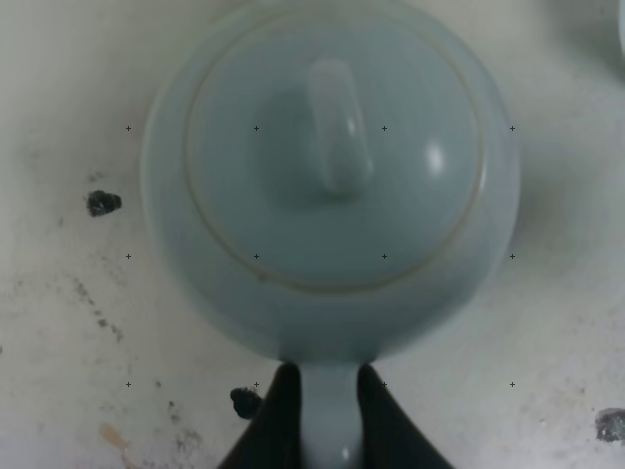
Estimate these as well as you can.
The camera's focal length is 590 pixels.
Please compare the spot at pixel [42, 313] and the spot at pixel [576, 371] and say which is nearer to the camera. the spot at pixel [576, 371]
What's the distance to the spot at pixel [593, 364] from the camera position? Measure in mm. 166mm
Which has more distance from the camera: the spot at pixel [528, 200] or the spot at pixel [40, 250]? the spot at pixel [40, 250]
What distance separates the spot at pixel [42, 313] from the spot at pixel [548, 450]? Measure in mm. 160mm
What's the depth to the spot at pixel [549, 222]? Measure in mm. 164mm
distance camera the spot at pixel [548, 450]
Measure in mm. 170mm
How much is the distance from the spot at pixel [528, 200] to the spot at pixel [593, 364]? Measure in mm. 49mm
